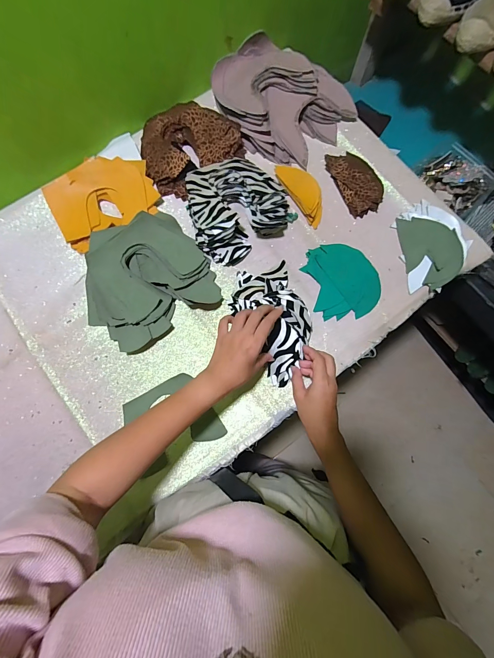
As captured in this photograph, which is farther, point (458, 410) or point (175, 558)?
point (458, 410)

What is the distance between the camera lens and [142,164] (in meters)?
0.579

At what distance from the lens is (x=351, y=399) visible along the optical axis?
3.939 ft

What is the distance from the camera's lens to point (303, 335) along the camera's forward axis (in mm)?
489

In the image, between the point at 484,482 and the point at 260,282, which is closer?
the point at 260,282

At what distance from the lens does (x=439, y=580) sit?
104.3 cm

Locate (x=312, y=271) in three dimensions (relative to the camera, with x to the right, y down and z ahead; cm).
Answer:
(11.8, -10.5, 54.2)

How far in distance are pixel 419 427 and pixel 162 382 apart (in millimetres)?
1093

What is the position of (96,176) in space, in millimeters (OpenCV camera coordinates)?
(-281, -286, 557)

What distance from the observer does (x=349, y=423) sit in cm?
118.9

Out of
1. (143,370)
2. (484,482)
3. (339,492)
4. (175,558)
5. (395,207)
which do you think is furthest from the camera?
(484,482)

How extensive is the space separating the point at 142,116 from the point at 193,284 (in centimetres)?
36.4

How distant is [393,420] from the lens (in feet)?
3.868

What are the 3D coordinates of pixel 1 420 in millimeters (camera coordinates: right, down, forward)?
(-395, 148, 481)

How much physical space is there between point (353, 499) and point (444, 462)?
3.365ft

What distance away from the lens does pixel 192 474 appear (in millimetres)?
470

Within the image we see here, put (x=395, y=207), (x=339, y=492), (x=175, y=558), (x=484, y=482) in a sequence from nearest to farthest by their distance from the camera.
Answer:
(x=175, y=558) < (x=339, y=492) < (x=395, y=207) < (x=484, y=482)

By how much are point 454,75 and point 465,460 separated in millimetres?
1253

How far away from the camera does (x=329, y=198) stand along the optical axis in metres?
0.581

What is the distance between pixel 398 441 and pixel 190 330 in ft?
3.390

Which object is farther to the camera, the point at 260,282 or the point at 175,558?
the point at 260,282

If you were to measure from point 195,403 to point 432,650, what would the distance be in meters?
0.298

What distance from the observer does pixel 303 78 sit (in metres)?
0.565
